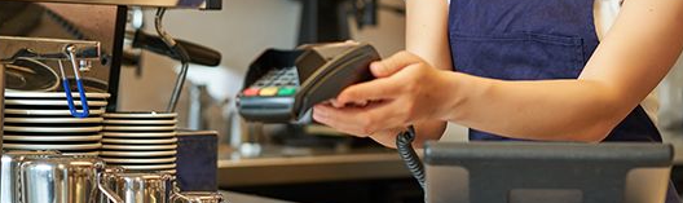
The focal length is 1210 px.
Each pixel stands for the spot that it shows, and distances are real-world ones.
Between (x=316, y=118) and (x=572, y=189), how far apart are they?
0.25 metres

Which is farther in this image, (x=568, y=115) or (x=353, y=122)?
(x=568, y=115)

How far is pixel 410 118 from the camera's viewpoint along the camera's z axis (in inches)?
43.1

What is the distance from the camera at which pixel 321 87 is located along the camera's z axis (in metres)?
0.98

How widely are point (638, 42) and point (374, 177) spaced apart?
6.48 feet

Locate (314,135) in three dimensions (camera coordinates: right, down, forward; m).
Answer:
(-0.08, 0.10, 3.69)

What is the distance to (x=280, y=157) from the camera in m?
3.21

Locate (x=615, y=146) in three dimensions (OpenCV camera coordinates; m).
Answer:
(0.21, 0.03, 0.91)

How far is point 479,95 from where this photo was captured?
1176 mm

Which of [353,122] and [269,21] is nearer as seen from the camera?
[353,122]

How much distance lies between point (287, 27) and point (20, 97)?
2613 millimetres

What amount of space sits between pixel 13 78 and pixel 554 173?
0.80 metres

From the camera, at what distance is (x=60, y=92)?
1422mm

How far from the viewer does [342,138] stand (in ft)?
11.8

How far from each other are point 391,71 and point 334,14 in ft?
9.00

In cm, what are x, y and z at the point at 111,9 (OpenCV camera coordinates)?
(-30, -12, 160)

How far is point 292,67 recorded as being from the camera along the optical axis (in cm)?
99

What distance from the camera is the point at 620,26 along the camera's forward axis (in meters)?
1.41

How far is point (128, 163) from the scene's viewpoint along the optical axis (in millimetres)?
1449

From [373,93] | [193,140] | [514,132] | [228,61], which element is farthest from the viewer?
[228,61]

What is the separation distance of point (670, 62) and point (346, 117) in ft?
1.80

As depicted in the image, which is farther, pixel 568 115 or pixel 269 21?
pixel 269 21

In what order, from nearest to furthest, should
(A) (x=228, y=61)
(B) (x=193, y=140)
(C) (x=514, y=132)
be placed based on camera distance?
1. (C) (x=514, y=132)
2. (B) (x=193, y=140)
3. (A) (x=228, y=61)
